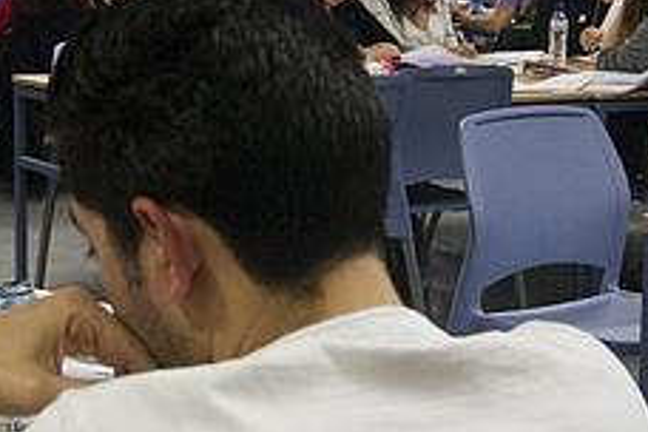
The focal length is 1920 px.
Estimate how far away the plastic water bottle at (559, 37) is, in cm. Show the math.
Opposite edges: (559, 10), (557, 64)
Physical size ~ 20.8 cm
Apparent size = sqrt((559 - 557)**2 + (64 - 10)**2) = 54 px
Depth = focal length * physical size / apparent size = 1920 * 20.8 / 54 = 739.6 cm
